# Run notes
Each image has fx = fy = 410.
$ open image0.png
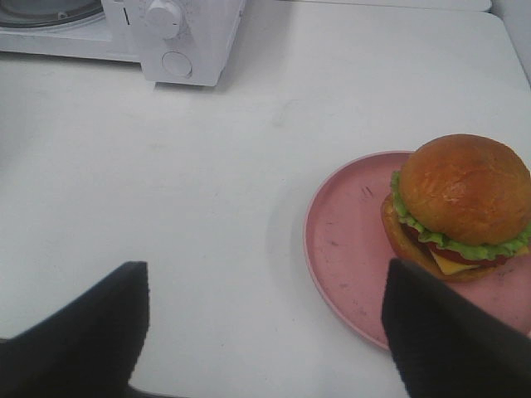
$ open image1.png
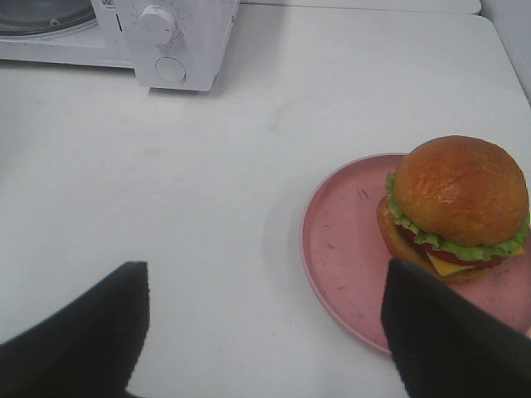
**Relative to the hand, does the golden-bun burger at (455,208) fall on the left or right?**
right

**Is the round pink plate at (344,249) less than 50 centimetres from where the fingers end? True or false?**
true

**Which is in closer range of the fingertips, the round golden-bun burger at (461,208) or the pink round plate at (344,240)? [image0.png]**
the round golden-bun burger

